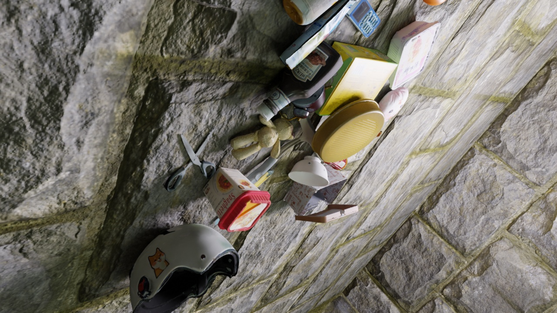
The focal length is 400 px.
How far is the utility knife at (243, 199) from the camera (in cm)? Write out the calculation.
Edges: (235, 169), (235, 231)
Actual size across the view ≈ 17.0 cm
Size in the image = 231 - 169 = 62 px
Depth = focal length × actual size / size in the image = 400 × 17.0 / 62 = 109.7 cm
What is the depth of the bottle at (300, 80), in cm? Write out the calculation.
Edges: (258, 112), (338, 53)
Actual size across the view ≈ 20.2 cm
Size in the image = √((338 - 258)² + (112 - 53)²) = 99 px
Depth = focal length × actual size / size in the image = 400 × 20.2 / 99 = 81.6 cm
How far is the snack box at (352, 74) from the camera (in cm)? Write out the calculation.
Edges: (342, 42), (324, 115)
Actual size across the view ≈ 18.1 cm
Size in the image = √((342 - 324)² + (115 - 42)²) = 75 px
Depth = focal length × actual size / size in the image = 400 × 18.1 / 75 = 96.5 cm
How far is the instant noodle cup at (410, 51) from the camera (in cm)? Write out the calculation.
Edges: (420, 21), (392, 89)
Actual size across the view ≈ 19.6 cm
Size in the image = √((420 - 392)² + (89 - 21)²) = 74 px
Depth = focal length × actual size / size in the image = 400 × 19.6 / 74 = 105.9 cm
